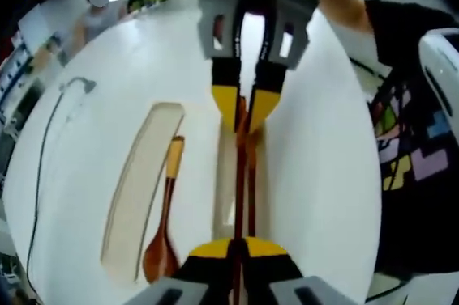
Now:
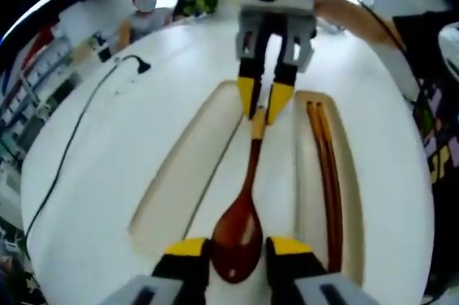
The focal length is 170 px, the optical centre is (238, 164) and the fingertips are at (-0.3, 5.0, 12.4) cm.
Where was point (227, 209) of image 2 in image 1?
[151, 242]
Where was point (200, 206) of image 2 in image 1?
[145, 236]
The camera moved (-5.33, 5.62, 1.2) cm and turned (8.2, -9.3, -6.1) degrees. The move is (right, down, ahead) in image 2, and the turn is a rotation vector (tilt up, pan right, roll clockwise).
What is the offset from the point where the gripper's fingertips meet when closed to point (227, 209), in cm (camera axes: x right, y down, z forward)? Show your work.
In image 1: (151, 242)
Lens distortion: too large to triangulate
Depth ≈ 13.0 cm
Right of the camera ≈ -0.9 cm
Down from the camera ≈ 3.6 cm
Offset = (right, down, depth) − fingertips = (-0.9, 3.6, 13.0) − (-0.3, 5.0, 12.4) = (-0.6, -1.4, 0.6) cm
Would the fingertips close on that exact spot? maybe
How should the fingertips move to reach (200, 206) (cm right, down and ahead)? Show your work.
In image 1: (145, 236)
Lens distortion: too large to triangulate
Depth ≈ 14.1 cm
Right of the camera ≈ -3.3 cm
Down from the camera ≈ 3.7 cm
Offset = (right, down, depth) − fingertips = (-3.3, 3.7, 14.1) − (-0.3, 5.0, 12.4) = (-3.0, -1.3, 1.7) cm
Would the fingertips close on that exact spot? no
